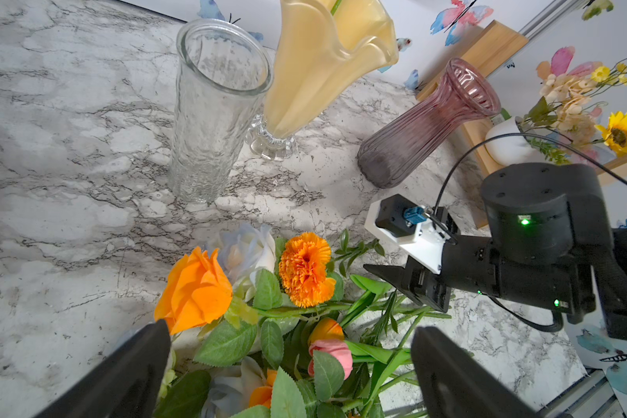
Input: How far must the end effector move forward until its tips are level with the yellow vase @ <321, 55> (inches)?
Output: about 8.4 in
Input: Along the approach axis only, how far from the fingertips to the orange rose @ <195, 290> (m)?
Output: about 0.084 m
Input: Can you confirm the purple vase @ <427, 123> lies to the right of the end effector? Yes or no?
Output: yes
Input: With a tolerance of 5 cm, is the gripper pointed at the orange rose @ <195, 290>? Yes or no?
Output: no
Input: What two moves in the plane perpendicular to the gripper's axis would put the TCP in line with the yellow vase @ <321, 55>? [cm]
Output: right by 3.1 cm, then up by 8.1 cm
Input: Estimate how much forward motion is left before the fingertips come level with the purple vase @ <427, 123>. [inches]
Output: about 12.8 in
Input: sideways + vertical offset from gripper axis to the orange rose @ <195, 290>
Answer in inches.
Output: left by 2.8 in, then down by 2.7 in
